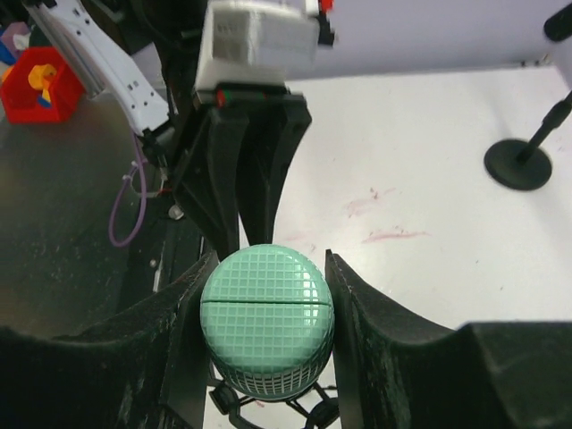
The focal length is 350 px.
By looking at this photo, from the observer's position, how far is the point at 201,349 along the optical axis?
107 millimetres

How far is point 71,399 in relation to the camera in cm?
4.9

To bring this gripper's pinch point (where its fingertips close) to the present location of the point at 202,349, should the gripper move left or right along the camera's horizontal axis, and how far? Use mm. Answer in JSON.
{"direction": "left", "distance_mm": 20}

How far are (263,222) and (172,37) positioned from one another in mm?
139

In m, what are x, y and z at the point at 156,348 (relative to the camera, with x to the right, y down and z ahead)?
(-0.027, 0.027, 0.071)

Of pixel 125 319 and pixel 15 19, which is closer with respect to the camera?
pixel 125 319

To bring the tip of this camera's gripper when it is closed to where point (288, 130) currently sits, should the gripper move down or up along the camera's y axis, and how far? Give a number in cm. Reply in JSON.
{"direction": "up", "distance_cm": 7.5}

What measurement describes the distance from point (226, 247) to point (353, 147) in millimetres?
495

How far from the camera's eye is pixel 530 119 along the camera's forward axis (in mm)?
682

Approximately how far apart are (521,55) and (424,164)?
1.352 ft

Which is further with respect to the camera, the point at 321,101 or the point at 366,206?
the point at 321,101

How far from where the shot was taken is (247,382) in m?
0.10

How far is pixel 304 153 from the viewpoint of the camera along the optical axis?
68.8 centimetres

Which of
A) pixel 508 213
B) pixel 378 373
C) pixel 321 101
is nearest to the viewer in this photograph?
pixel 378 373

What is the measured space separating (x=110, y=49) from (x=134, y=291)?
0.36m

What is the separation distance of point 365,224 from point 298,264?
0.51 m

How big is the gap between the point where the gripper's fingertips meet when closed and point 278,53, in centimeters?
9.8

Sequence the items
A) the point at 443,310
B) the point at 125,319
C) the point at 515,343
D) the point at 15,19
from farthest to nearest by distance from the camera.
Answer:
the point at 15,19
the point at 443,310
the point at 125,319
the point at 515,343

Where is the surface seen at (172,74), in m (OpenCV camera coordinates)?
(-0.083, -0.101, 0.247)

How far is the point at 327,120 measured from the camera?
72.5cm

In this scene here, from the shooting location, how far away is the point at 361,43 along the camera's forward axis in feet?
2.49

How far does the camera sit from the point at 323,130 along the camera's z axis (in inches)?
28.04

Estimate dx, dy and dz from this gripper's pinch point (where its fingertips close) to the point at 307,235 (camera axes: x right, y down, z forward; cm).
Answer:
(3.8, 1.3, 45.1)

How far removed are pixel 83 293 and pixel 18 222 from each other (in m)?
0.23

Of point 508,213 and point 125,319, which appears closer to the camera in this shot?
point 125,319

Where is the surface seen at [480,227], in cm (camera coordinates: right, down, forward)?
(32.0, 1.8, 58.0)

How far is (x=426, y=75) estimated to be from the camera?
0.77 m
